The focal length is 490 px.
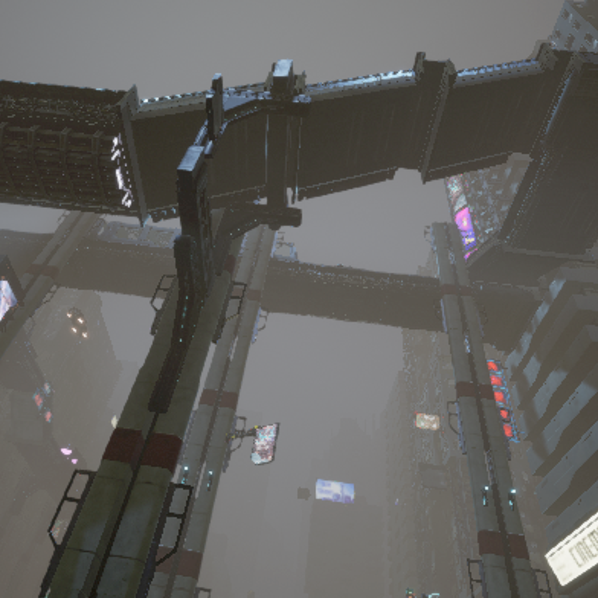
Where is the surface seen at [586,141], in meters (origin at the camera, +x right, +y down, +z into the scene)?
(15.24, -8.44, 26.74)

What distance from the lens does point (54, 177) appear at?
19.3 meters

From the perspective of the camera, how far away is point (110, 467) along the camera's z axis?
1435 centimetres

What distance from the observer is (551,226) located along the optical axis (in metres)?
30.6

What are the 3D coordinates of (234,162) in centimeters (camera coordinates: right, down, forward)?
(-302, -627, 2221)

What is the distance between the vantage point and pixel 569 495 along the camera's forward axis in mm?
34278

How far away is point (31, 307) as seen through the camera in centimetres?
3314

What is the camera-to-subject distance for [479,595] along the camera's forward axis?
53.4m

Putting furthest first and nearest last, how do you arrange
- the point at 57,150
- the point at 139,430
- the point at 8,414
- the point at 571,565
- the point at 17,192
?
the point at 8,414
the point at 571,565
the point at 17,192
the point at 57,150
the point at 139,430

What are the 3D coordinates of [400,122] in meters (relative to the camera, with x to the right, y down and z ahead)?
(4.86, -8.58, 23.95)

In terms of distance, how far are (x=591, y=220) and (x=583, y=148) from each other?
5.02m

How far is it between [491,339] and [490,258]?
1037 cm

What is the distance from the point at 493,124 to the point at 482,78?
8.79 ft

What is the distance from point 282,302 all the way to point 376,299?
783 cm

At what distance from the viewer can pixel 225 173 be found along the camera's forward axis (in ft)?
73.4

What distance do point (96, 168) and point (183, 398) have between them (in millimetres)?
9680

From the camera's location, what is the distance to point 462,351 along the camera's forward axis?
32.8 meters

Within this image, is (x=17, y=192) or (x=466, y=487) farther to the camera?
(x=466, y=487)

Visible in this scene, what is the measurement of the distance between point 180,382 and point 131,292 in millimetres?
28559

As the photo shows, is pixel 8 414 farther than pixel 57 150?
Yes

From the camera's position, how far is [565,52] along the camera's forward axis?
24.7 metres

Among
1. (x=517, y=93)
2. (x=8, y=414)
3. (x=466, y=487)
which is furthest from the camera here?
(x=8, y=414)
